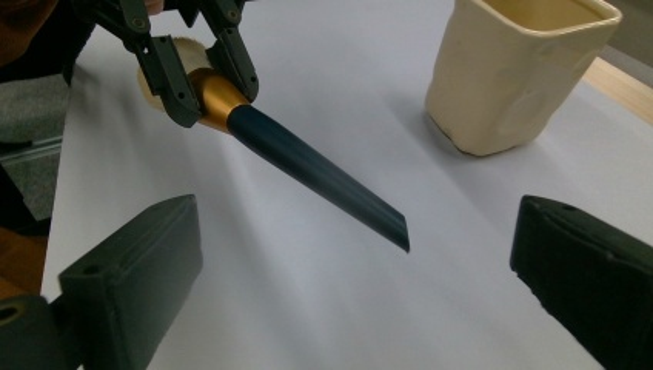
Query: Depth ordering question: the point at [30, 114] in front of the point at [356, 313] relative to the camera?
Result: no
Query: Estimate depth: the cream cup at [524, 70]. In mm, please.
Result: 208
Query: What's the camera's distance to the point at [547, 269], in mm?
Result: 80
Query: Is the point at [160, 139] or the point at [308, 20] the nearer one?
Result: point at [160, 139]
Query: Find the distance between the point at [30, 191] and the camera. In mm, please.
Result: 1081
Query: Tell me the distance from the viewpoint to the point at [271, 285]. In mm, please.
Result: 207
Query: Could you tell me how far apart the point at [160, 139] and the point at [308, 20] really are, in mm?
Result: 247
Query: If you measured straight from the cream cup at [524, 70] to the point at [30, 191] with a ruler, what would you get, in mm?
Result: 1397
